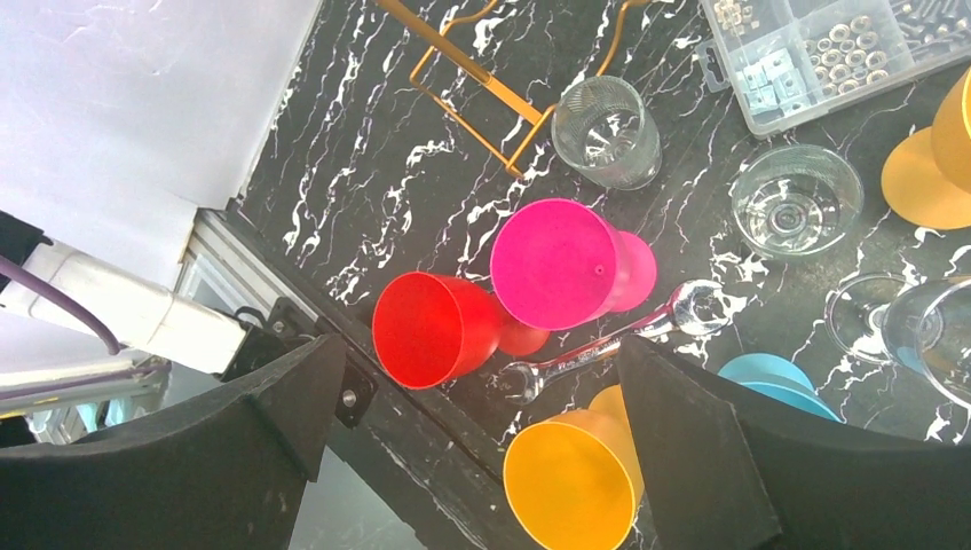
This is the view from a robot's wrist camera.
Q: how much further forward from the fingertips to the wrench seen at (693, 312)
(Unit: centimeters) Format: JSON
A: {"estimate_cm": 16.6}
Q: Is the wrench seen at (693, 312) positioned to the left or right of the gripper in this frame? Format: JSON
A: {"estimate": "right"}
